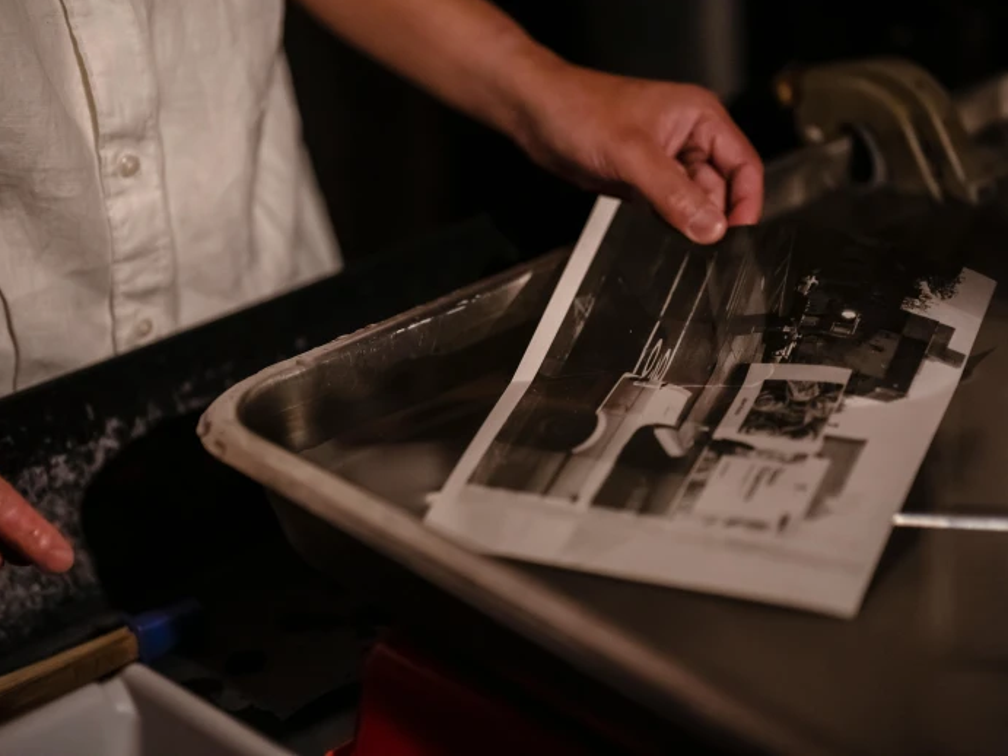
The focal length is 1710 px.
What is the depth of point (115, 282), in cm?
91.8
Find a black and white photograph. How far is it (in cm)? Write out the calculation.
Position in the image: (721, 409)
Opposite edges: (436, 501), (979, 321)
Size in the image = √((979 - 436)² + (501 - 321)²) = 572 px
Physical size ≈ 24.0 cm
Depth = focal length × physical size / size in the image = 1710 × 24.0 / 572 = 71.7 cm
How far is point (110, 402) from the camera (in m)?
0.78
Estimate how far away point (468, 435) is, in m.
0.72
